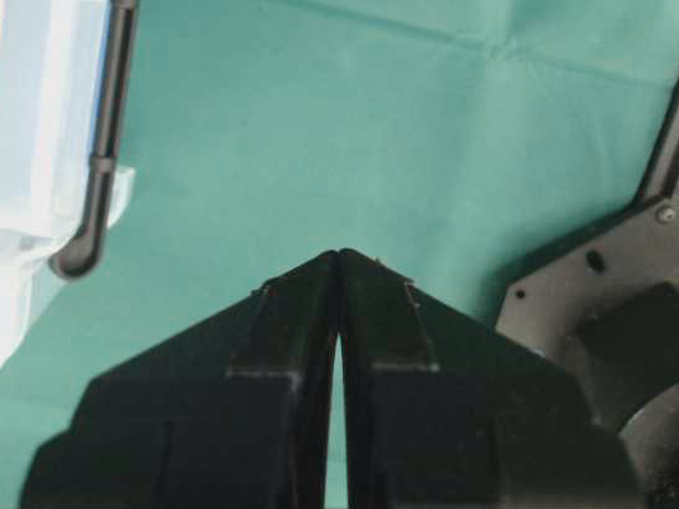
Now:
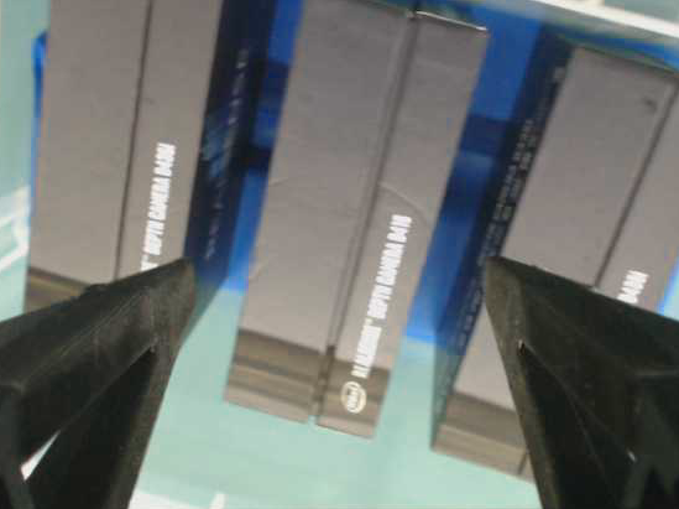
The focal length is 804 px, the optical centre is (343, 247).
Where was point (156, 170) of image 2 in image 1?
out of view
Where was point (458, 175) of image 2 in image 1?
out of view
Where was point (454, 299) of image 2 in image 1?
out of view
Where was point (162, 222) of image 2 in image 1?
out of view
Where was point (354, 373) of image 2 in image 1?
out of view
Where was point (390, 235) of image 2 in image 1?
out of view
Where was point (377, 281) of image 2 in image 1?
out of view
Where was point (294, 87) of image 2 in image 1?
out of view
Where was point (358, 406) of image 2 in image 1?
out of view
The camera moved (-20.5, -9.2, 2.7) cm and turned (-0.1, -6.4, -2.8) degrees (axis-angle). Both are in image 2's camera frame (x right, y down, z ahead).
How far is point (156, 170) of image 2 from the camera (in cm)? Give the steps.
In image 1: out of view, so can't triangulate
Estimated depth ≈ 25.4 cm
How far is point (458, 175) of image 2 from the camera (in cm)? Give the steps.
In image 1: out of view, so can't triangulate
Estimated depth ≈ 33.2 cm
